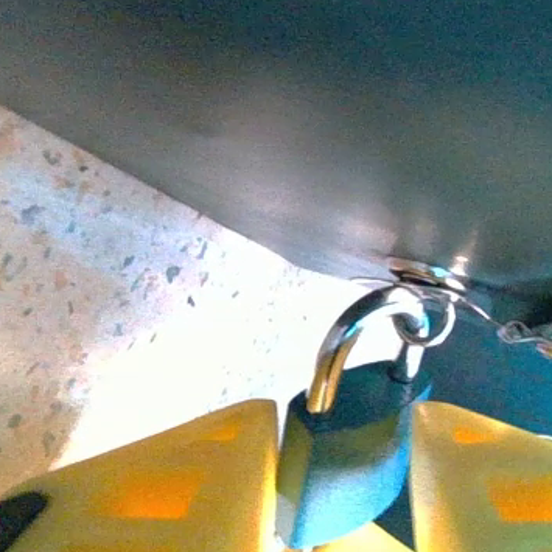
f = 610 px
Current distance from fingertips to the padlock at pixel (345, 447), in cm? About 0.8 centimetres.
